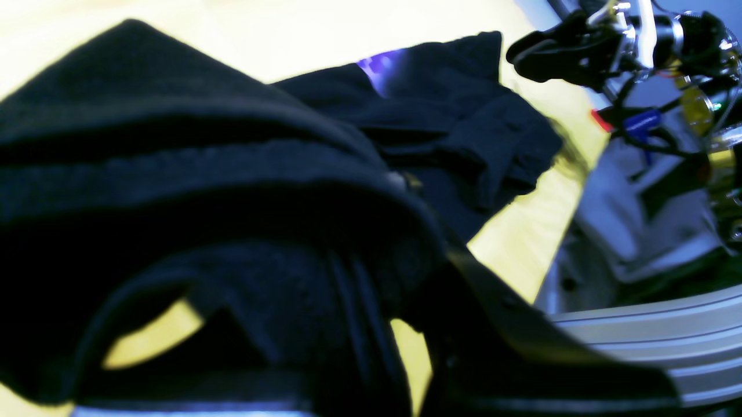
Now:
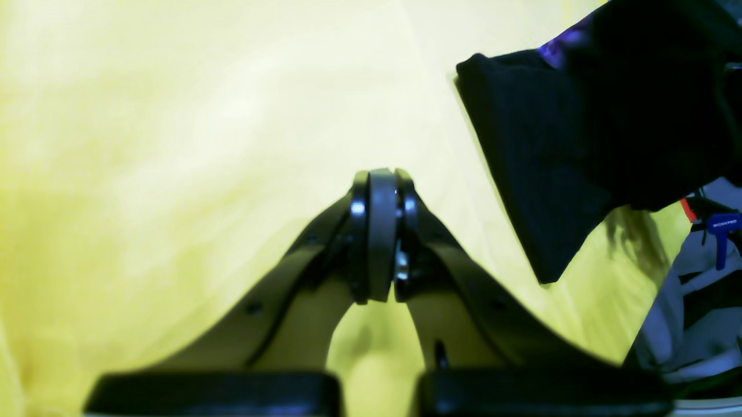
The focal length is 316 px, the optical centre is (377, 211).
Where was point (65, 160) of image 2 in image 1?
out of view
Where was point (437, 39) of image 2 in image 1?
[273, 50]
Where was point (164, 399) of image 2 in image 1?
on the gripper
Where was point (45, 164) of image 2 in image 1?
out of view
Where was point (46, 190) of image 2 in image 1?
out of view
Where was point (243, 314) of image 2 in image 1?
on the gripper
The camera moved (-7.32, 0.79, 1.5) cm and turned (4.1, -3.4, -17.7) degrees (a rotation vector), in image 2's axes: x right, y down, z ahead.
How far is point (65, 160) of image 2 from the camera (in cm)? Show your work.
Match in image 1: out of view, so can't triangulate
Depth by eye ≈ 10.9 cm
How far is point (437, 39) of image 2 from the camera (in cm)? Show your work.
Match in image 1: (273, 50)
Lens distortion: small
Without the rotation = (273, 50) rotated by (-4.1, 3.4, 17.7) degrees = (344, 59)
Disparity in x = 344 − 437 = -93 px
Pixels from centre = 344 − 377 = -33 px
Depth = (focal length × move right − pixels from centre × move ahead) / disparity = (316 × (-7.32) − (-33) × 1.5) / (-93) = (-2313.12 − (-49.5)) / (-93) = -2263.62 / (-93) = 24.3 cm
